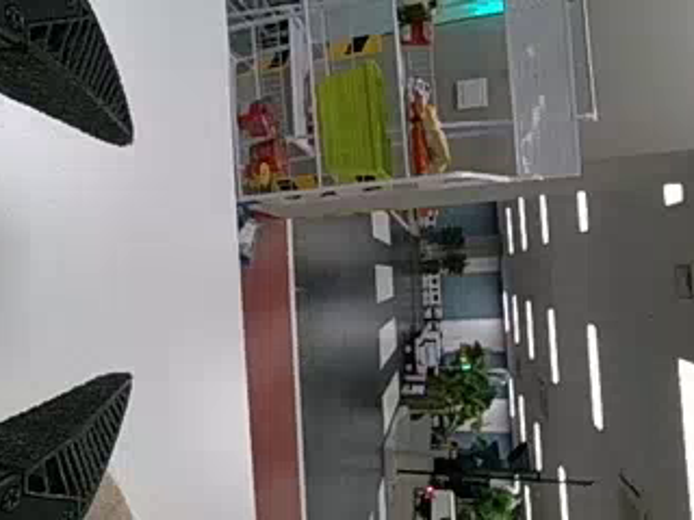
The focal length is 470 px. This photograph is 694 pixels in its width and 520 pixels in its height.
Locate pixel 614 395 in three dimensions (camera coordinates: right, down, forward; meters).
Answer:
(2.983, 1.517, 5.418)

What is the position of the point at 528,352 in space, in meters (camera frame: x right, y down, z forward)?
(2.950, 1.510, 7.880)

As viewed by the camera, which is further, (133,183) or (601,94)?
(601,94)

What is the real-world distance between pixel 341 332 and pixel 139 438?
13.639 ft

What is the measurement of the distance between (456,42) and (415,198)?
809 mm

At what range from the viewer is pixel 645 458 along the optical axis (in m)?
4.655

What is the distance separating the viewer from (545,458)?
25.596 ft

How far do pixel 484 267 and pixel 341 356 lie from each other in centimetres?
453.6

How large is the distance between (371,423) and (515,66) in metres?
4.769

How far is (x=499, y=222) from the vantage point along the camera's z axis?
812.7 centimetres

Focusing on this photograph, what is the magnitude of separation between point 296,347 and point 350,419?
173.7 centimetres

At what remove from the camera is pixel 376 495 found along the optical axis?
5.575 meters

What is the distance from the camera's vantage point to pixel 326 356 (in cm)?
388.4

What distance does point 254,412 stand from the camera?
8.019 feet

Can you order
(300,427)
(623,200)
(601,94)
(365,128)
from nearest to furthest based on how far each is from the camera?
(365,128), (601,94), (300,427), (623,200)

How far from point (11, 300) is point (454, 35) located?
7.383ft

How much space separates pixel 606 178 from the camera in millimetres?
2343

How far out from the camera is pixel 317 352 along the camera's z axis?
3.664 m

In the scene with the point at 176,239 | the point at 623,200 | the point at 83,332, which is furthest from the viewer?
the point at 623,200

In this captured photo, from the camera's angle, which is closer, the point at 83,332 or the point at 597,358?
the point at 83,332

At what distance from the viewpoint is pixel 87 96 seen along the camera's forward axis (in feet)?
0.506

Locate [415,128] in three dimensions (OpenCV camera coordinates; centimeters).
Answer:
(20.8, -40.4, 145.9)

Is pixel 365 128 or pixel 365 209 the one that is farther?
pixel 365 209
